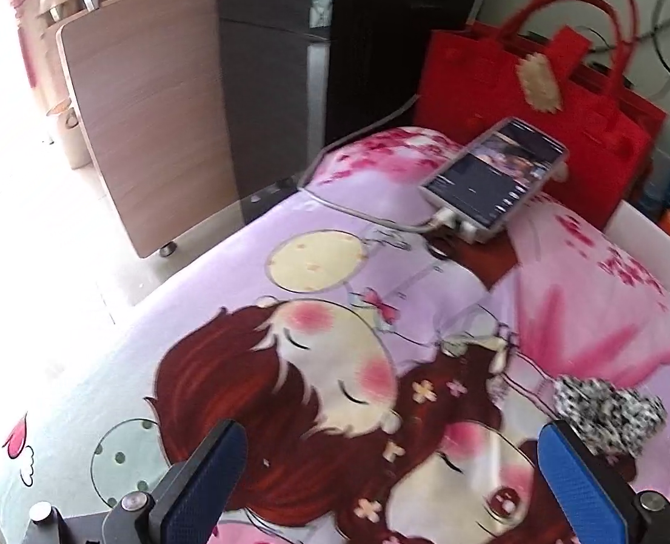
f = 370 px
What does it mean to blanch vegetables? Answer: Boil briefly, then cool in ice water
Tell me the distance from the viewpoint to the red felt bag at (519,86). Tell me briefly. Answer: I'd estimate 356 mm.
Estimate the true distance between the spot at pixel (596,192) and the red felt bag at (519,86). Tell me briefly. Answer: Best guess: 151 mm.
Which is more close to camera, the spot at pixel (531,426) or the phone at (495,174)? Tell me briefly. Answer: Pretty sure it's the spot at pixel (531,426).
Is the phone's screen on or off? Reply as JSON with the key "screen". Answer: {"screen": "on"}
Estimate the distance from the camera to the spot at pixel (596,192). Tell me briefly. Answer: Depth: 333 mm.
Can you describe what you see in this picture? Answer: A phone with a cable plugged in lies on a bed with a colourful cartoon-print sheet, near a red bag and a crumpled black-and-white fabric item.
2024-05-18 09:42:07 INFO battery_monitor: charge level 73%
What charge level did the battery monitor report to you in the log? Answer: The battery monitor reported a charge level of 73%.
